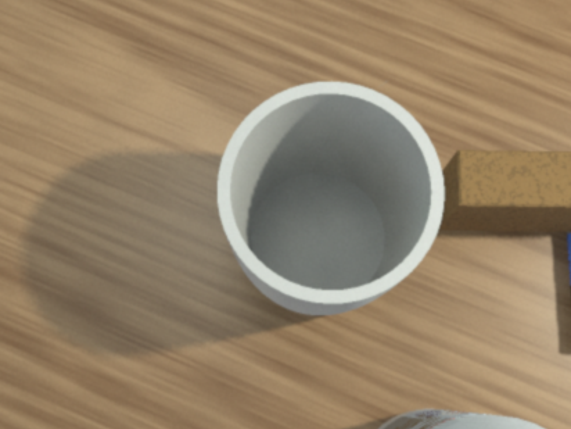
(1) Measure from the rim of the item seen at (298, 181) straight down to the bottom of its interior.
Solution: 3.7 inches
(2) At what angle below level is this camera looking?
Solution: 79°
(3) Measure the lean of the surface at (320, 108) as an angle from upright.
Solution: 0°
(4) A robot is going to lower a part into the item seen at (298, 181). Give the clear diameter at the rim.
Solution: 2.6 inches
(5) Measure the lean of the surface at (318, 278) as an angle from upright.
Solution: 90°
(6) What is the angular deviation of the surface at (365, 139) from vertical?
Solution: 2°
